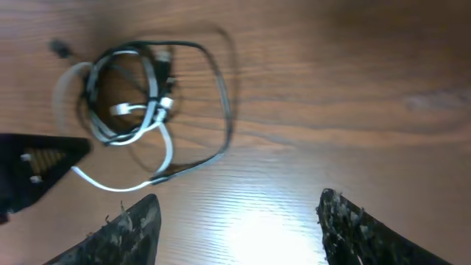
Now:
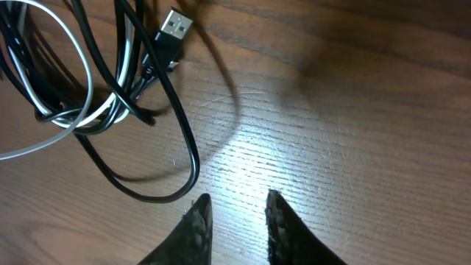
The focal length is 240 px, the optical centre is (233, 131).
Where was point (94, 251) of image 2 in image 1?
out of view
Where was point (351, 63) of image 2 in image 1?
[215, 137]
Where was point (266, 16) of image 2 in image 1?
[179, 122]
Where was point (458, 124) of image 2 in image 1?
[263, 156]
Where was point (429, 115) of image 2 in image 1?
[251, 154]
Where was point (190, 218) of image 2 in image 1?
on the gripper
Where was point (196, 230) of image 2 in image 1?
on the gripper
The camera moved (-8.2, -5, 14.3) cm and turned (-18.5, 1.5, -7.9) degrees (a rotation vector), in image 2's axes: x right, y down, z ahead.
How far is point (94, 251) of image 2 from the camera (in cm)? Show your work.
Match in image 1: out of view, so can't triangulate
Depth by eye ≈ 24.1 cm
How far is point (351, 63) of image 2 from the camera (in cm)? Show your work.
Match in image 1: (215, 137)
Lens distortion: small
Without the rotation = (215, 137) rotated by (18.5, -1.5, 7.9) degrees = (212, 54)
Shift in x = 212 - 351 = -139 px
Pixels from centre = 212 - 233 = -21 px
Depth = (focal length · move right - pixels from centre · move ahead) / shift = (240 · (-8.2) - (-21) · 14.3) / (-139) = (-1968 - (-300.3)) / (-139) = -1667.7 / (-139) = 12.0 cm
